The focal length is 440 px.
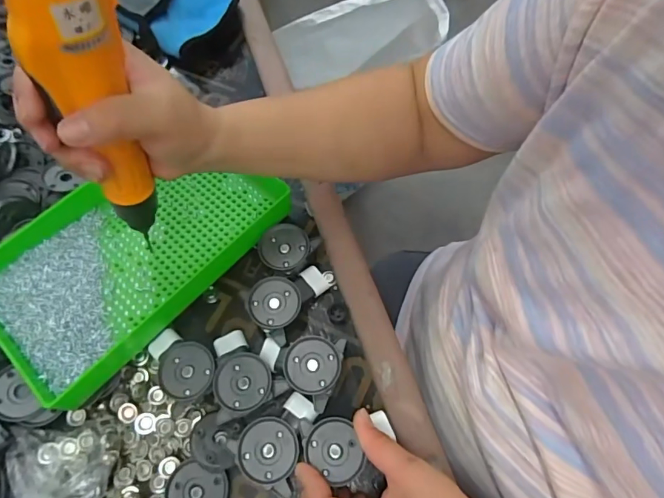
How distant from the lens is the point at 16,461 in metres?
0.31

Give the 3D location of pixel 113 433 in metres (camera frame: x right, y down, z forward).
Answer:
(-0.165, 0.139, 0.327)

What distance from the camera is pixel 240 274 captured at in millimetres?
389

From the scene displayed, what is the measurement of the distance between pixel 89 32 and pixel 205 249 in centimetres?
21.6

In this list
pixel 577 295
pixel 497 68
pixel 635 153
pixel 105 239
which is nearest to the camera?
pixel 635 153

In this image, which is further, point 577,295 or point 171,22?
point 171,22

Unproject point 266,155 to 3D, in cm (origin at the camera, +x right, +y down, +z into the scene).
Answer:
(-4.7, -6.6, 31.1)

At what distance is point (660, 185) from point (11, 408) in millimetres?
441

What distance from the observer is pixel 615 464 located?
0.24 meters

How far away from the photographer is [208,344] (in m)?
0.36

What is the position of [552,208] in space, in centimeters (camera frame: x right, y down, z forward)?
(12.8, -2.4, 25.9)

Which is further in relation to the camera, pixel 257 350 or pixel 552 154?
pixel 257 350

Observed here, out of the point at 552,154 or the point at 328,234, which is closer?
the point at 552,154

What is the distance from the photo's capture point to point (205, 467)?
31.6 cm

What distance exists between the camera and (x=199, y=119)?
26.3 centimetres

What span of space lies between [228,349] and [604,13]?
319 mm

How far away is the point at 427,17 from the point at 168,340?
2.278 feet

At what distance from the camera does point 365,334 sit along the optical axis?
361 millimetres

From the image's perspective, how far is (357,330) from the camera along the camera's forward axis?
1.192ft

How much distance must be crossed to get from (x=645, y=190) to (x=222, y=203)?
1.033 ft

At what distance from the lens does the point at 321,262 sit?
1.299 feet

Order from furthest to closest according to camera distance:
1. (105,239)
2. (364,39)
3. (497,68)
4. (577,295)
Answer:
1. (364,39)
2. (105,239)
3. (497,68)
4. (577,295)

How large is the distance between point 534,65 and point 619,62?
0.172ft
